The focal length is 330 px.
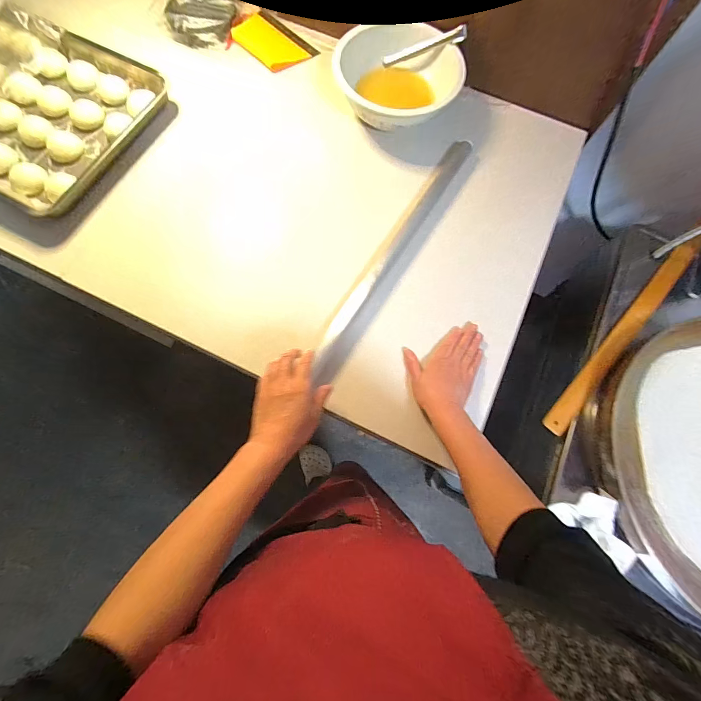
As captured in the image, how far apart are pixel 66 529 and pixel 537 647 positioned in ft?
6.436

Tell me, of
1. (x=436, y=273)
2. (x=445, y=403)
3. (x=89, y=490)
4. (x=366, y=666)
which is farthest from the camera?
(x=89, y=490)

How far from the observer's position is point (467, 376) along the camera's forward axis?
1.834 feet

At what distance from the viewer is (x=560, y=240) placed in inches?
38.30

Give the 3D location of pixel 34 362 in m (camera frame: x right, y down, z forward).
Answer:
(-1.529, 0.058, 1.592)

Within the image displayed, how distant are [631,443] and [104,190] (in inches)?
45.41

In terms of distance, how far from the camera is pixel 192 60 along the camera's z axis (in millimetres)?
756

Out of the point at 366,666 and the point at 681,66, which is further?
the point at 681,66

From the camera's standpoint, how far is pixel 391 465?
1390mm

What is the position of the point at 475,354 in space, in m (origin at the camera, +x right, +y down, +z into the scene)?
(0.221, 0.008, 0.581)

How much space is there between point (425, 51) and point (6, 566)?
7.283 ft

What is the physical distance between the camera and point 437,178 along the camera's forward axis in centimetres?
66.4

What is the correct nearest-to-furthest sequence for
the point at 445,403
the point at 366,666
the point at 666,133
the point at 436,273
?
the point at 366,666 < the point at 445,403 < the point at 436,273 < the point at 666,133

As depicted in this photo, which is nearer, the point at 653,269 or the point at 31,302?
the point at 653,269

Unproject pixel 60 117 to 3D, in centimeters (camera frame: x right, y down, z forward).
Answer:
(-65.1, -52.3, 73.9)

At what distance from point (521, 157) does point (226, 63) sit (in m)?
0.714

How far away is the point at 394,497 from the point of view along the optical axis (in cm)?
135.9

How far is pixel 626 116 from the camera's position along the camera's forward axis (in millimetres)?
757

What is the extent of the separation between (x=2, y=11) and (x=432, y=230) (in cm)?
99.3

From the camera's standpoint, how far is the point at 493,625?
0.589 ft

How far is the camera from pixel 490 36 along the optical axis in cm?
67.6

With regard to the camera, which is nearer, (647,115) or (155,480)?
(647,115)

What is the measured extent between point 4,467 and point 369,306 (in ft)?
6.300
